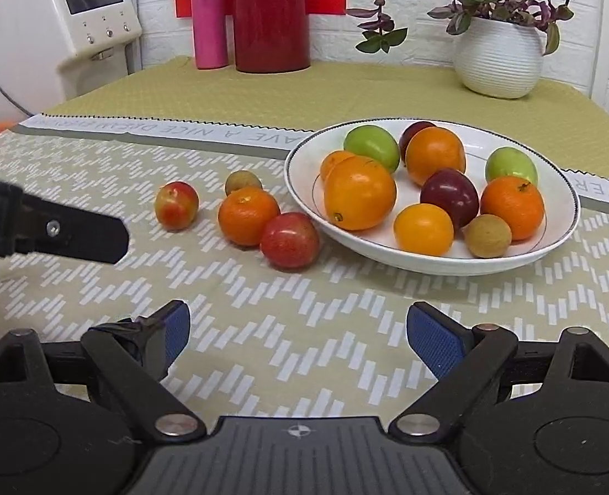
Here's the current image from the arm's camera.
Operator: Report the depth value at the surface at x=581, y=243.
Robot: ~24.0 centimetres
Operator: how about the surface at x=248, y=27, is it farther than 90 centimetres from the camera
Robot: no
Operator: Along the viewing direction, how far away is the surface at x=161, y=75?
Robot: ~66.7 centimetres
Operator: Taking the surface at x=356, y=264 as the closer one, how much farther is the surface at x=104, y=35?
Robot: ~44.3 centimetres
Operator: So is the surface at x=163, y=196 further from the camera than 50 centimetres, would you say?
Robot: no
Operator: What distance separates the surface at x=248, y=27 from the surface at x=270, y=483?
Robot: ~69.8 centimetres
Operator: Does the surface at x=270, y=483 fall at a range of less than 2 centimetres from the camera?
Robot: no
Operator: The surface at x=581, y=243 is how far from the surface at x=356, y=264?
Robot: ~16.3 centimetres
